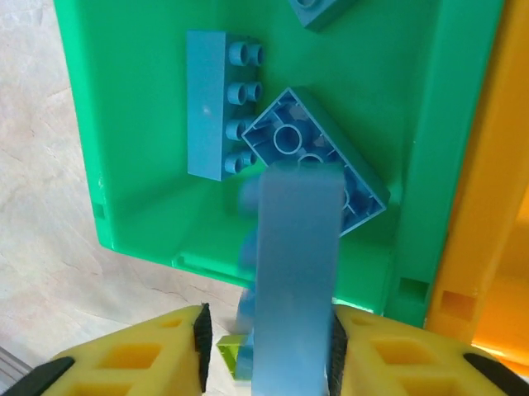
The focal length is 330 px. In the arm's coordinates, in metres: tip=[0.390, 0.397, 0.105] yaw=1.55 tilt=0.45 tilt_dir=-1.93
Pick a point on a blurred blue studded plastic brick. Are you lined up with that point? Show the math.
Blurred blue studded plastic brick: at (296, 272)
Going straight down, the gripper lands at: (265, 321)
Error right in the picture ≈ 0.012 m
Error up in the picture ≈ 0.021 m
Picture right, in the arm's axes = (cos(yaw), sin(yaw)) = (cos(1.55), sin(1.55)) = (0.021, 1.000)
Picture up, in the arm's axes = (-sin(yaw), cos(yaw)) = (-1.000, 0.021)
Move = error right × picture right + error up × picture up = 0.012 × (0.021, 1.000) + 0.021 × (-1.000, 0.021) = (-0.021, 0.012) m
New position = tip + move = (0.390, 0.397) + (-0.021, 0.012) = (0.369, 0.409) m
Length of the move = √((-0.021)² + 0.012²) = 0.024 m
Lined up (within 0.02 m)? 0.024 ≥ 0.02, so no
